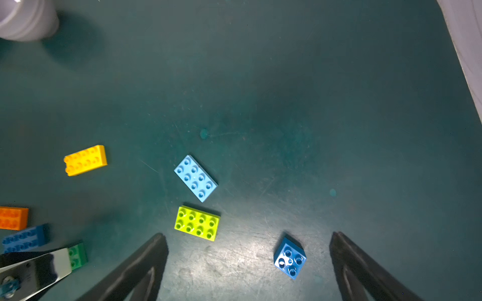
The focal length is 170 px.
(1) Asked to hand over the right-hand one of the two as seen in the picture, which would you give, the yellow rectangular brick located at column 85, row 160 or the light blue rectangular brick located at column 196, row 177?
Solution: the light blue rectangular brick
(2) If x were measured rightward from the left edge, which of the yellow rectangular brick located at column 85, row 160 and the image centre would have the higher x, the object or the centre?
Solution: the centre
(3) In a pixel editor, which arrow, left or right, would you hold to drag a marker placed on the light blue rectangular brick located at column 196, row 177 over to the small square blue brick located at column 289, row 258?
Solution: right
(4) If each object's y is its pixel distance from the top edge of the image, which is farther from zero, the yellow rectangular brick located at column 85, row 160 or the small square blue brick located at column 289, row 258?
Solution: the small square blue brick
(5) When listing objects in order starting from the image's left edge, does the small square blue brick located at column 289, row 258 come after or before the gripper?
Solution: after
